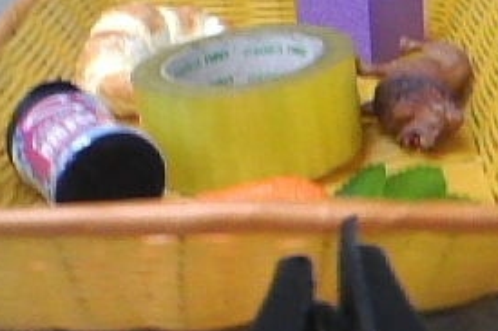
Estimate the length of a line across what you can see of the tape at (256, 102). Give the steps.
Actual span ≈ 10.3 cm
Opposite edges: (139, 120), (356, 92)
Apparent span = sqrt((356 - 139)^2 + (120 - 92)^2) = 219 px
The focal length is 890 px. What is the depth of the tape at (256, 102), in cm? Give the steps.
Distance = focal length * actual span / apparent span = 890 * 10.3 / 219 = 41.9 cm
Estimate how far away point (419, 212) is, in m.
0.27
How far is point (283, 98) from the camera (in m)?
0.40
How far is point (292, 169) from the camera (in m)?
0.41
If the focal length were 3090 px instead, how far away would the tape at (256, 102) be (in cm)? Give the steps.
Distance = focal length * actual span / apparent span = 3090 * 10.3 / 219 = 145.3 cm
